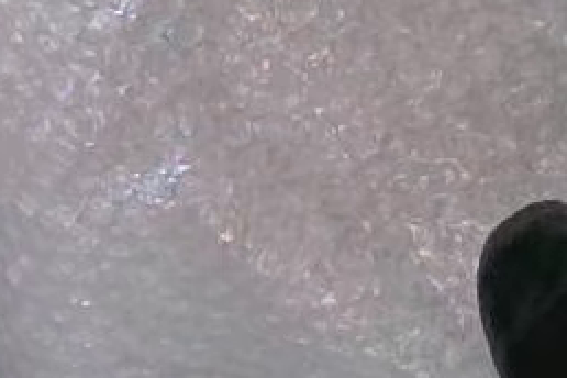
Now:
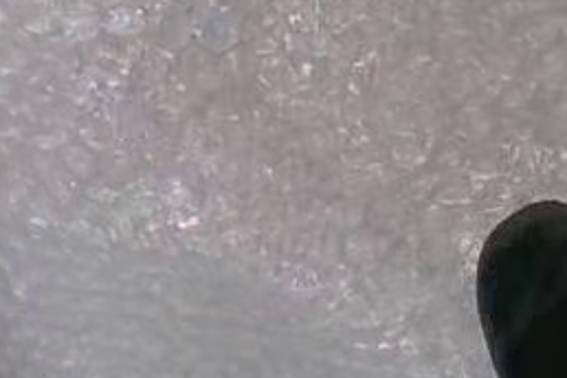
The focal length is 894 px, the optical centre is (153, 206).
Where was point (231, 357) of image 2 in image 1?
[203, 339]
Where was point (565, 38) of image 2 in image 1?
[492, 33]
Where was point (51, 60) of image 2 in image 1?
[40, 58]
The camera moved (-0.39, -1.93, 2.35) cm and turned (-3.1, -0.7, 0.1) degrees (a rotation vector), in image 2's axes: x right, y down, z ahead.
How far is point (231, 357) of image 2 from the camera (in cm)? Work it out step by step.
Same point in image 1: (203, 339)
Lens distortion: small
Without the rotation = (203, 339) rotated by (3.1, 0.7, -0.1) degrees = (214, 290)
Disparity in y = 290 - 357 = -67 px
Pixels from centre = 290 - 206 = 84 px
Depth = (focal length · move down - pixels from centre · move ahead) / disparity = (894 · (-1.93) - 84 · 2.35) / (-67) = (-1725.42 - 197.4) / (-67) = -1922.82 / (-67) = 28.7 cm
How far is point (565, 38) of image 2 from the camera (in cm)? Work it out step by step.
Same point in image 1: (492, 33)
Lens distortion: small
Without the rotation = (492, 33) rotated by (3.1, 0.7, -0.1) degrees = (508, -19)
Disparity in x = 508 - 565 = -57 px
Pixels from centre = 508 - 153 = 355 px
Depth = (focal length · move right - pixels from centre · move ahead) / disparity = (894 · (-0.39) - 355 · 2.35) / (-57) = (-348.66 - 834.25) / (-57) = -1182.91 / (-57) = 20.8 cm
